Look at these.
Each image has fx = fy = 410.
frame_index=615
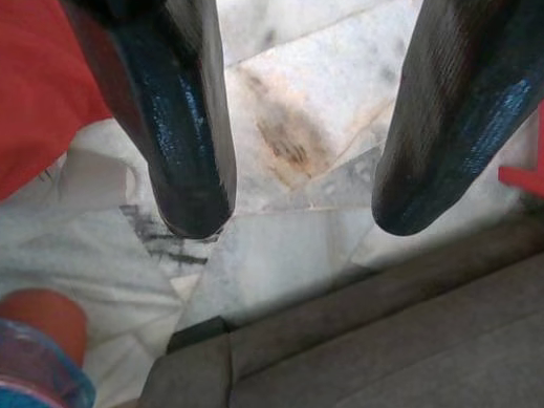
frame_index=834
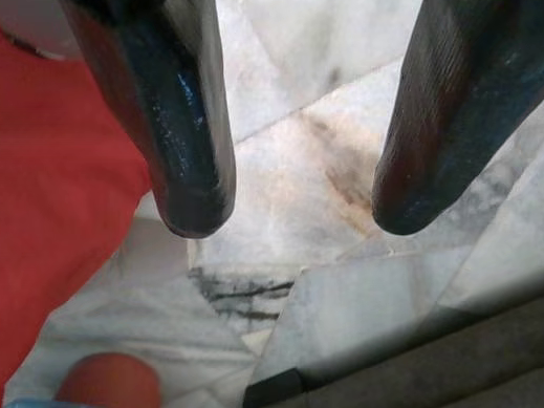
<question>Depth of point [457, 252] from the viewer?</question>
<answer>roughly 30.1 inches</answer>
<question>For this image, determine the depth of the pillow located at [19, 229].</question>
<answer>roughly 14.5 inches</answer>
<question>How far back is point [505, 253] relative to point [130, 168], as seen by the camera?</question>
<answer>roughly 10.2 inches</answer>
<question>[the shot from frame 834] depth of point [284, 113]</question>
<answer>roughly 24.3 inches</answer>
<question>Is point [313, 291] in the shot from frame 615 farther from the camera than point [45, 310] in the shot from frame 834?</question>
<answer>yep</answer>
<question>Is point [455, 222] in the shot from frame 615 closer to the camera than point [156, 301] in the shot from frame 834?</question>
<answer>nope</answer>
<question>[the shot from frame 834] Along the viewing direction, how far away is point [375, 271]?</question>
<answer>roughly 30.2 inches</answer>
